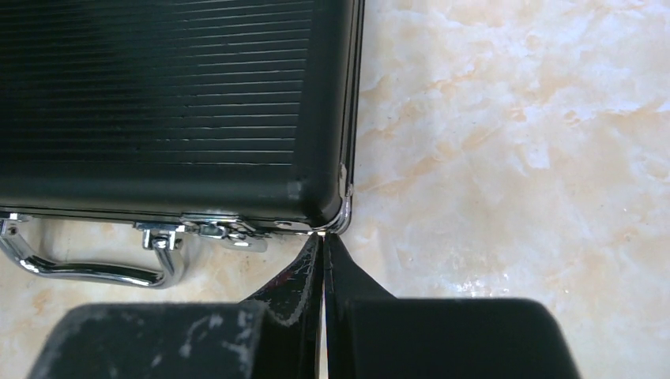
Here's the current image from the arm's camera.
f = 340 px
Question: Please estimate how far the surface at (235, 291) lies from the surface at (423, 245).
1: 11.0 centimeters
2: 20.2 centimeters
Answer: 1: 11.0 centimeters

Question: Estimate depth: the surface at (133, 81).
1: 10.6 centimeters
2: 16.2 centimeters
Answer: 2: 16.2 centimeters

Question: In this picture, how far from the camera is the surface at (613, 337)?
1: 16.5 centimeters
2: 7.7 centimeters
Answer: 1: 16.5 centimeters

